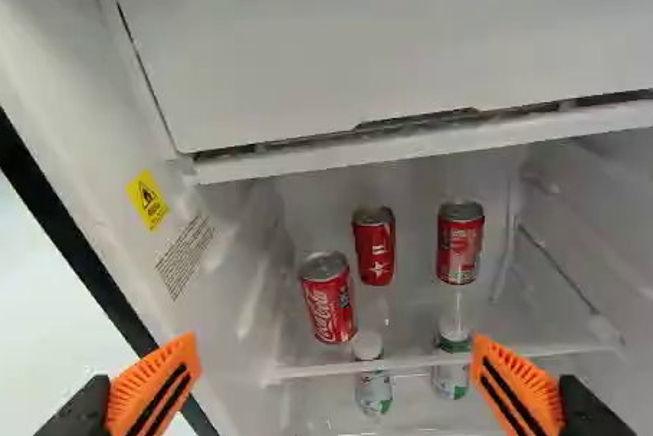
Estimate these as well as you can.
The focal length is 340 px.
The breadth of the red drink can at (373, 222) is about 5.2 cm.
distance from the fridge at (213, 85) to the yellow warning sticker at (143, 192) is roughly 8.1 cm
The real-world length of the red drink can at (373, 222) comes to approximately 10.8 cm.
